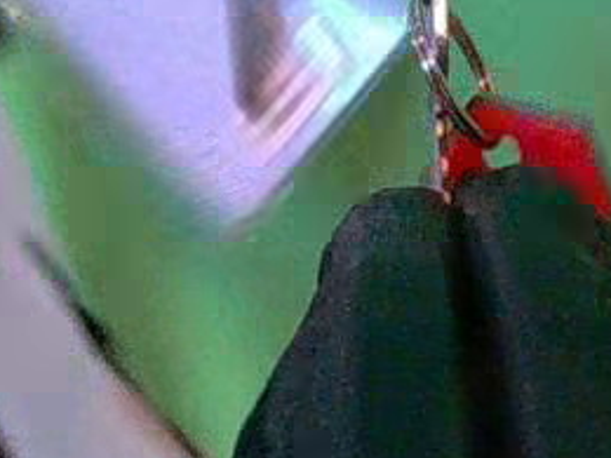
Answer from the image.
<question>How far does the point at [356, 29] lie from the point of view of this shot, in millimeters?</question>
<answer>159 millimeters</answer>
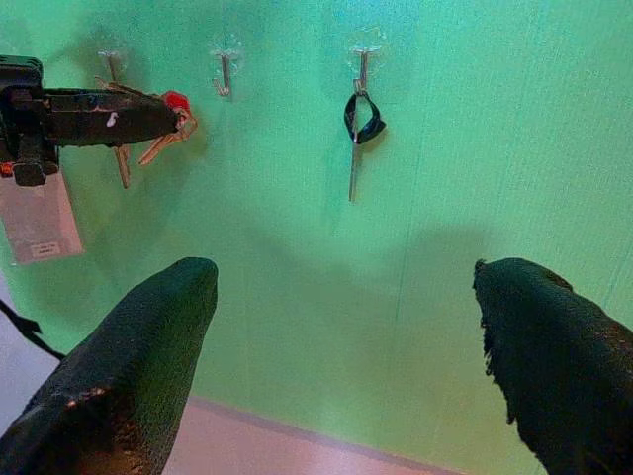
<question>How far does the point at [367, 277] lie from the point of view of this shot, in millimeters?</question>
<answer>276 millimeters</answer>
